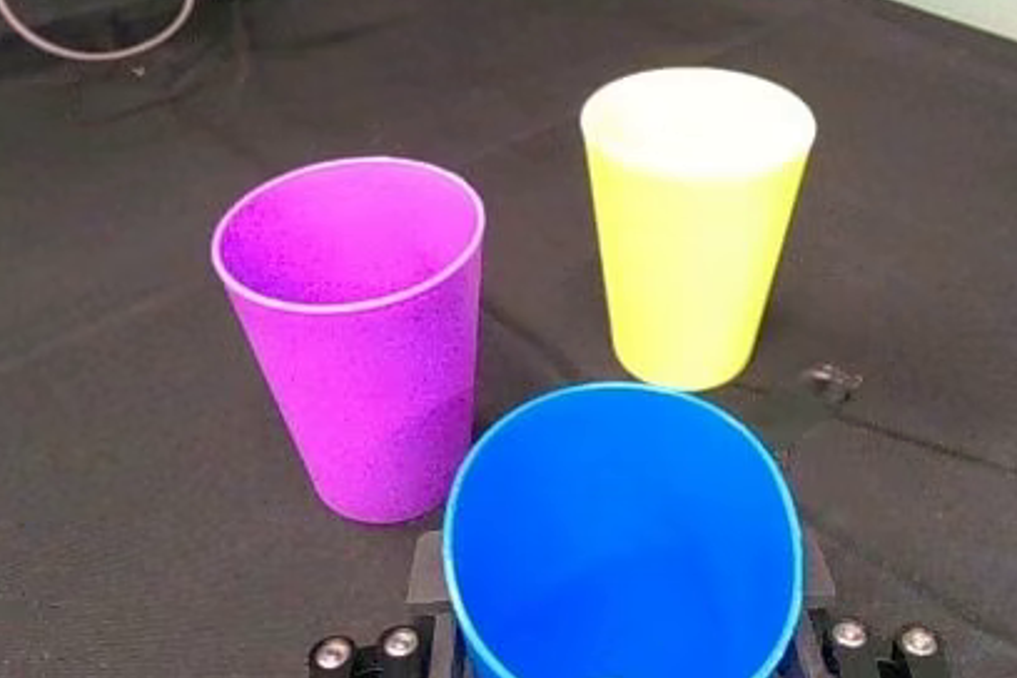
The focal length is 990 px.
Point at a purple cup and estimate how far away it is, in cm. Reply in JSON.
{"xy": [347, 260], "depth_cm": 26.5}
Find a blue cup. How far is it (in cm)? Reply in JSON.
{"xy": [624, 542], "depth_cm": 18.8}
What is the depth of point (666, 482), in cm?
18.1
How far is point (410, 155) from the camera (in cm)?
42.0
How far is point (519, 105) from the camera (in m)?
0.455
